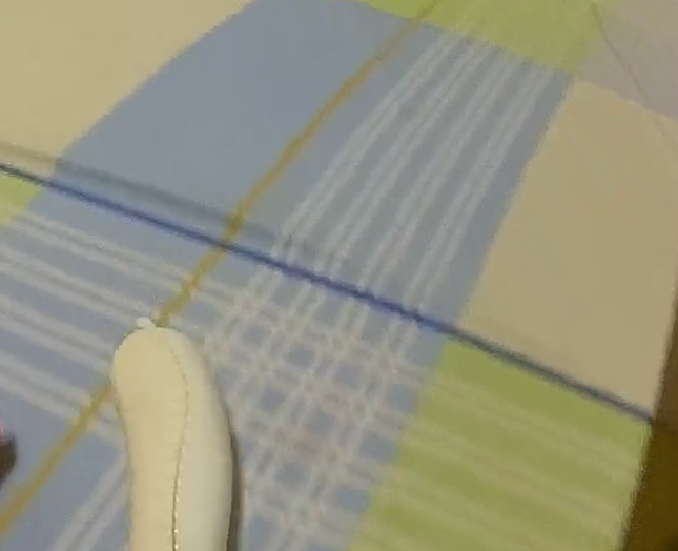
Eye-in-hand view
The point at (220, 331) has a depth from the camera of 8.7 in.
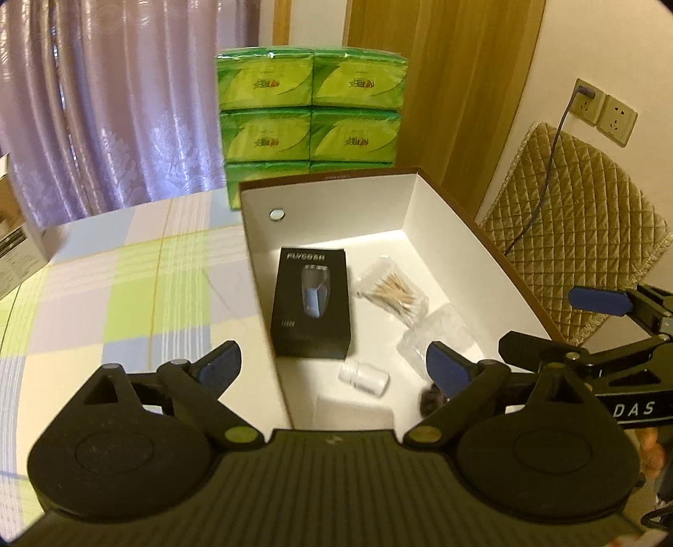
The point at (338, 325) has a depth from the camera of 12.3 in.
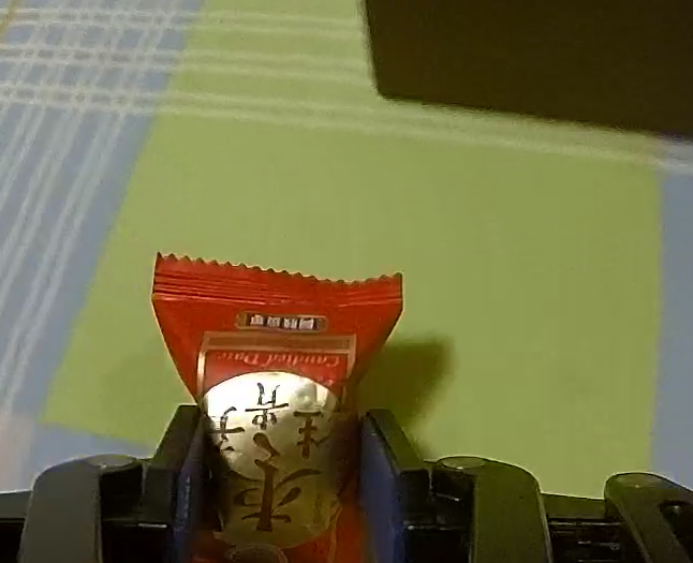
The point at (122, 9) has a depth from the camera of 10.2 in.
